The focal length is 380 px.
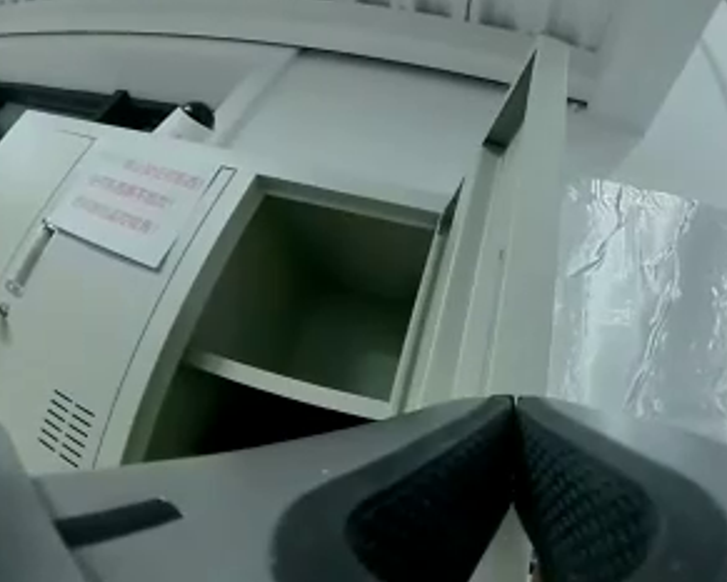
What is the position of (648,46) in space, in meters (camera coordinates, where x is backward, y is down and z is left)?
(-0.695, -0.684, -0.741)

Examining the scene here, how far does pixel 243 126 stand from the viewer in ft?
3.962

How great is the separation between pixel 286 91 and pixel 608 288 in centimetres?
125.4

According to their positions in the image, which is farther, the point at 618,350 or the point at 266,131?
the point at 266,131

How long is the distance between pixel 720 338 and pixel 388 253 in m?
0.456

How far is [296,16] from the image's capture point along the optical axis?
1.261 m

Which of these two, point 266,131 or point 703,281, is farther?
point 266,131

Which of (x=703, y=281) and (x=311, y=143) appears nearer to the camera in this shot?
(x=703, y=281)

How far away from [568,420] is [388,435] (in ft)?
0.151

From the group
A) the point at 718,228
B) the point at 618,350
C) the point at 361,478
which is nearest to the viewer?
the point at 361,478

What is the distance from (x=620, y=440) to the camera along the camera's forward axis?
0.074 meters

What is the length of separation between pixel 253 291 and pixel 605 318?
17.80 inches

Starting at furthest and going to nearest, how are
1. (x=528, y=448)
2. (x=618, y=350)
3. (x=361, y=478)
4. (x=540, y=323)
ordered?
(x=618, y=350)
(x=540, y=323)
(x=528, y=448)
(x=361, y=478)

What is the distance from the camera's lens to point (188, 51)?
4.767 ft

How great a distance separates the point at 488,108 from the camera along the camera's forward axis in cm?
110.2

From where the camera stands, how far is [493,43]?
41.56 inches

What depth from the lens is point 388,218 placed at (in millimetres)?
457

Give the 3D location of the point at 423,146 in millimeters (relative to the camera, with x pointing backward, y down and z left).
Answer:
(-1073, -427, -159)

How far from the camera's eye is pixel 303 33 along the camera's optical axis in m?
1.265

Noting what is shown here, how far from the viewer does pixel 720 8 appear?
1.292 m

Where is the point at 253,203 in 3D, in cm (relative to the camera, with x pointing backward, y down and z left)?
(-49.2, -10.4, 14.0)

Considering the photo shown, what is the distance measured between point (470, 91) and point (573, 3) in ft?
1.564
